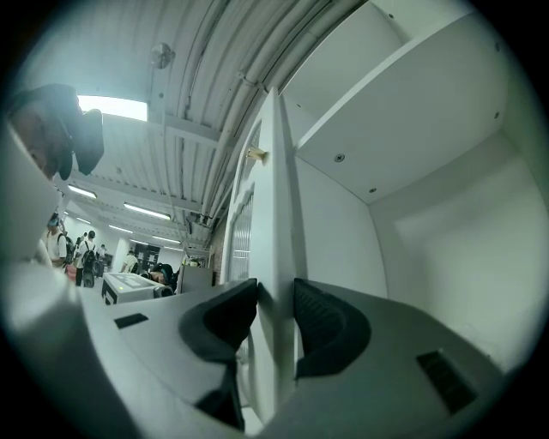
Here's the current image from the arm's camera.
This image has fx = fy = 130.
Question: Where in the image do you see a small brass-coloured fitting, and how far from the camera (in centimeters)?
Answer: <255, 155>, 14.6 cm

Question: How much is the distance from the spot at <189, 223> to the spot at <388, 262>?
Answer: Around 374.1 cm

